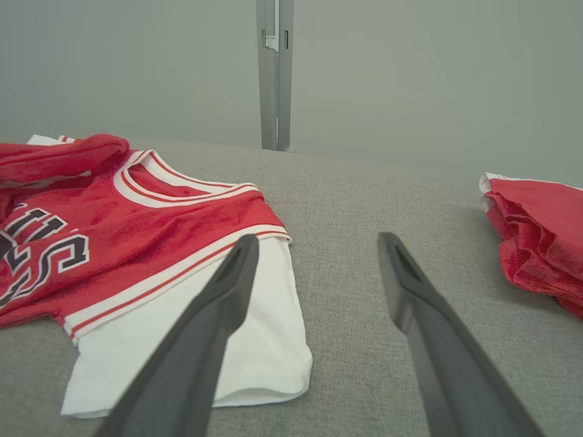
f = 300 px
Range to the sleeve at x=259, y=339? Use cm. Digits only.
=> 18.4
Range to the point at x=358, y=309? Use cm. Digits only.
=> 21.4
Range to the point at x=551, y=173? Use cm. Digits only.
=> 68.2
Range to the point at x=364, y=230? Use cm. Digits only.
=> 28.4
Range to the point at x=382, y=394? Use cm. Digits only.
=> 17.1
